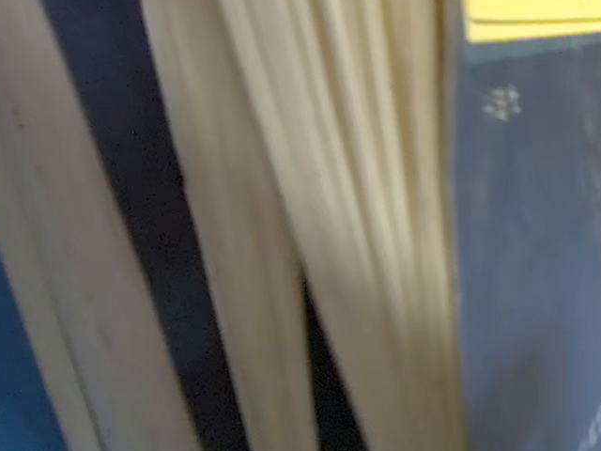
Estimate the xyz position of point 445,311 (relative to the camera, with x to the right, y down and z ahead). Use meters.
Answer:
(0.015, 0.009, 0.069)

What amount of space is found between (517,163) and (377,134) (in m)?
0.029

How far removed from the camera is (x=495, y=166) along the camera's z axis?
8.0cm

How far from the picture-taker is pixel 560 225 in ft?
0.315

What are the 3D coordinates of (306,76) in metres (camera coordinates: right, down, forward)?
(0.001, -0.014, 0.066)

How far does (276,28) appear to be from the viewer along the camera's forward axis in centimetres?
6.7

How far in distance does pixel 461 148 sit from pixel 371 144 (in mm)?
13

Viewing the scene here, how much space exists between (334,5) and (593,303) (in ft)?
0.237

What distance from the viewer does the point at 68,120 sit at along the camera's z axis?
0.323ft

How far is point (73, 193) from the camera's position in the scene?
104 millimetres

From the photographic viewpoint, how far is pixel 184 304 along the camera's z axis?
0.101m

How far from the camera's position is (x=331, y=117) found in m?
0.066

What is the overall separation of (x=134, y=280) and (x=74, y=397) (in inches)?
1.55

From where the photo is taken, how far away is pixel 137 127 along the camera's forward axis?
3.93 inches

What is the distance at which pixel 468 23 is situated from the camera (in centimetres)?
7.4

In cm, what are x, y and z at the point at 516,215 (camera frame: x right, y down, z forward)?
(2.9, -0.1, 8.4)
